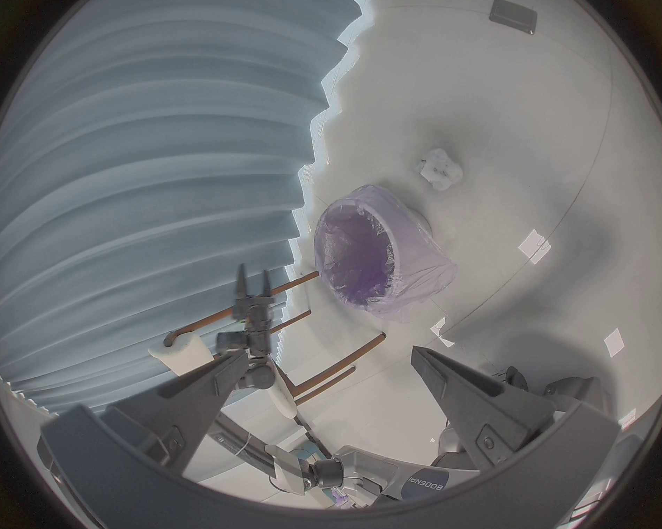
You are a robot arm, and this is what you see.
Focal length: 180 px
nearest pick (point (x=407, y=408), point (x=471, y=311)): Point (x=471, y=311)
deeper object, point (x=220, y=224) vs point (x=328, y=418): Point (x=328, y=418)
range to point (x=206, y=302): 84 cm
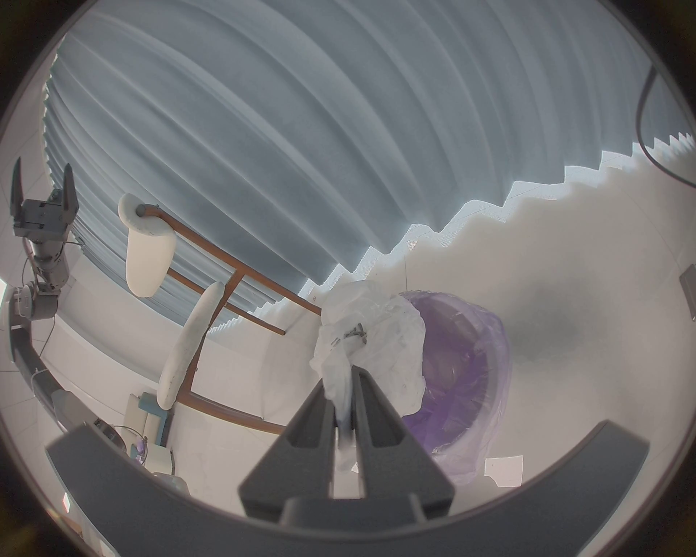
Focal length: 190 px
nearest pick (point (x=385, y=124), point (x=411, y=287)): Point (x=385, y=124)
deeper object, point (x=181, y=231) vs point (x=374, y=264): Point (x=374, y=264)
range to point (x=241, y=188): 59 cm
